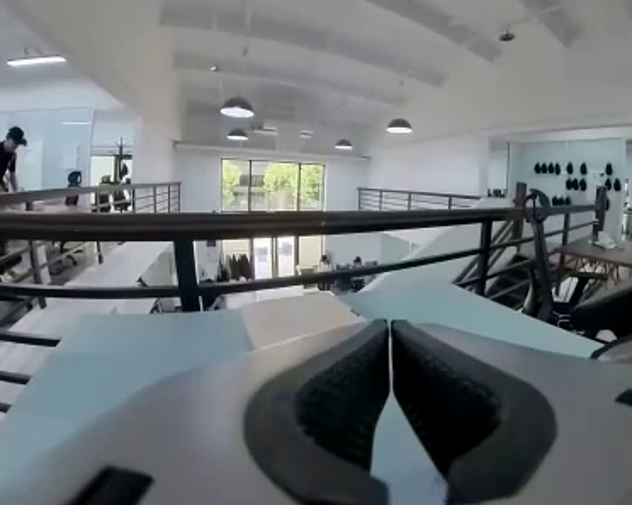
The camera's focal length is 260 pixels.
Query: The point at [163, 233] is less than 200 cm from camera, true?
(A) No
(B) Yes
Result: (B) Yes
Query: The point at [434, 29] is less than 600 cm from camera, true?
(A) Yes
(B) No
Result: (A) Yes
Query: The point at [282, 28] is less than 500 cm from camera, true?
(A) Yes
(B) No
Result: (A) Yes
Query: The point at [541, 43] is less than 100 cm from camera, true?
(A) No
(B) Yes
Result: (A) No
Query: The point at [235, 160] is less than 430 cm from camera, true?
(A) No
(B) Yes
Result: (A) No
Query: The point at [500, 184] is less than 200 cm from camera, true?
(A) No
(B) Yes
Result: (A) No
